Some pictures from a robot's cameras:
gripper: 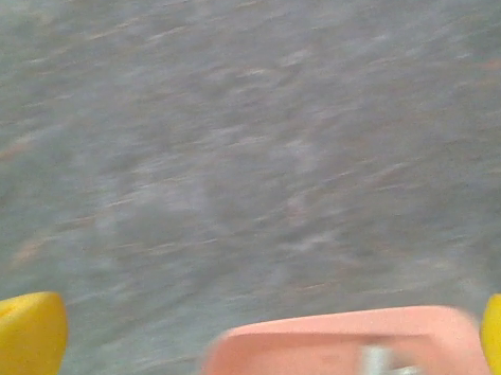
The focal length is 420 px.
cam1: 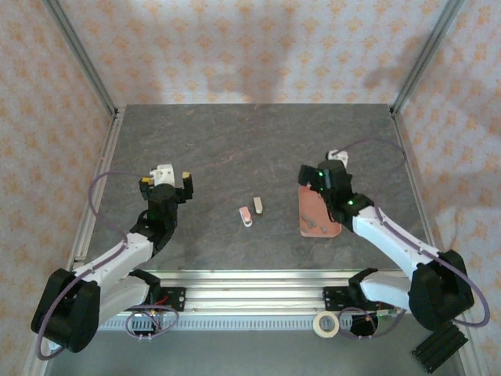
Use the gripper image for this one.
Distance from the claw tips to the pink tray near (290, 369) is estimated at 5.9 inches.
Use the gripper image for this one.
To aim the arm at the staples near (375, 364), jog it 2.1 inches right and 4.6 inches down.
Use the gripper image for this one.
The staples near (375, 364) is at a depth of 8.4 inches.
